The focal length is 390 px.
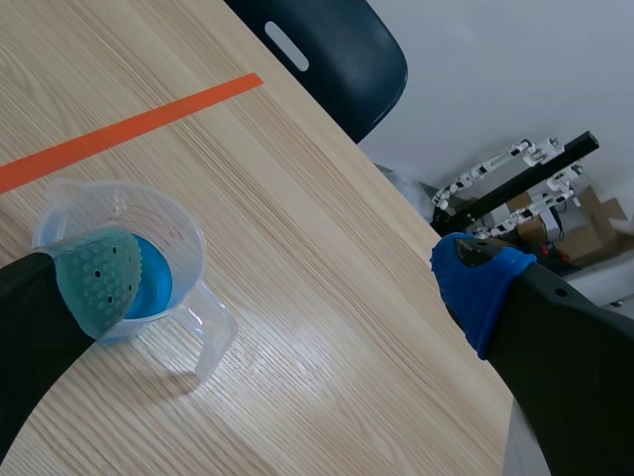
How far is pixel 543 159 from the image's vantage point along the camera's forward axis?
1593 millimetres

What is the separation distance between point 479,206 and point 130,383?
5.986ft

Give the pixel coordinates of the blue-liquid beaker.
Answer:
[149,259]

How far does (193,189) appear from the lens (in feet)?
1.24

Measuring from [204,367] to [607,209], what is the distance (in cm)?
249.2

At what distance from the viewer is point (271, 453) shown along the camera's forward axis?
0.31m

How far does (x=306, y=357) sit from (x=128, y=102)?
11.96 inches

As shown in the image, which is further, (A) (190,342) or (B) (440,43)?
(B) (440,43)

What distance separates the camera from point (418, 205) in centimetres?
184.7

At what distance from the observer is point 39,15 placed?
14.37 inches

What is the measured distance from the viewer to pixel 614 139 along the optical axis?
1725mm

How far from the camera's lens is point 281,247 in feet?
1.34

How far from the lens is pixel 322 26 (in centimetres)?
63.8

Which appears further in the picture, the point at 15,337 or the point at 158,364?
the point at 158,364

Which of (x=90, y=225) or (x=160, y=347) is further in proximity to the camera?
(x=160, y=347)

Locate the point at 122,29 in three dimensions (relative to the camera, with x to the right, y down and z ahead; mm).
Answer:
(-219, -225, 417)

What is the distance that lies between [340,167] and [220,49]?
21.7cm

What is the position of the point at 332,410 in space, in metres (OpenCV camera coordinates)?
(0.008, 0.161, 0.357)
